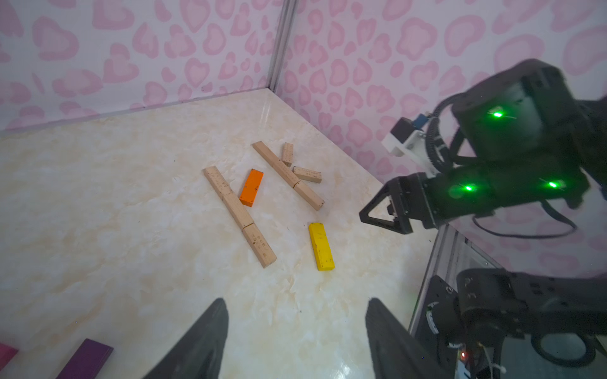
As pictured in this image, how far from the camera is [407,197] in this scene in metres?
0.272

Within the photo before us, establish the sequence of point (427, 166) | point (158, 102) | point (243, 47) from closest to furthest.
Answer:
point (427, 166)
point (158, 102)
point (243, 47)

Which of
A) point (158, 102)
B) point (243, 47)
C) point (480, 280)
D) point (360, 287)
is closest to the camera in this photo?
point (480, 280)

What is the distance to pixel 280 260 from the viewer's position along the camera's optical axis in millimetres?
386

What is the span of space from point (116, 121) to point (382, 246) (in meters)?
0.641

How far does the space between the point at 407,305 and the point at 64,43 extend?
30.56 inches

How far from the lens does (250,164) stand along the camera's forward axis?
1.675 ft

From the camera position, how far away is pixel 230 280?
33.8 cm

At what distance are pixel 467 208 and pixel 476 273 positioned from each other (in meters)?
0.171

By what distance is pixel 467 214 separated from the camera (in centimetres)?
24.9

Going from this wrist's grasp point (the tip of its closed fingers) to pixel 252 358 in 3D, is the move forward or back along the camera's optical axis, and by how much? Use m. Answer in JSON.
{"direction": "forward", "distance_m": 0.193}

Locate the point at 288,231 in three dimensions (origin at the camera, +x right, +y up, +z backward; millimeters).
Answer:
(-16, -82, -432)

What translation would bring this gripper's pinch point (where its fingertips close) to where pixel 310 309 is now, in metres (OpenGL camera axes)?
(0.022, -0.138, -0.256)

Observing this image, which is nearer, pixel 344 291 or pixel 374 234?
pixel 344 291

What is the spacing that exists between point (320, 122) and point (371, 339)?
73.8 centimetres

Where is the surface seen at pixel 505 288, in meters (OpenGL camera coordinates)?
(0.302, -0.136, -0.307)

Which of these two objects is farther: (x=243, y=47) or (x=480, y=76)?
(x=243, y=47)

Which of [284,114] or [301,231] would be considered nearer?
[301,231]

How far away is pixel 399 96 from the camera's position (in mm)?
584

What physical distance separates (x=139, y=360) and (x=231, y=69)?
0.670 metres

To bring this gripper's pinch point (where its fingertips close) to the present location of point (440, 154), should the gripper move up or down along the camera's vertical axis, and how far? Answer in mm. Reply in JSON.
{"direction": "up", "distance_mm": 88}

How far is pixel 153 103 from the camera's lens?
1.802 ft

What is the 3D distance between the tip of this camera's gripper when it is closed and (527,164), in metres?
0.250

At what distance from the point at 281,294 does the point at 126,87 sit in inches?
21.36

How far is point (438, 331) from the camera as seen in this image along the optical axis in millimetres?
388

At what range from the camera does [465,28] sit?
456 mm

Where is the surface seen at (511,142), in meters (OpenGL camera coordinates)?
(0.193, 0.038, -0.190)
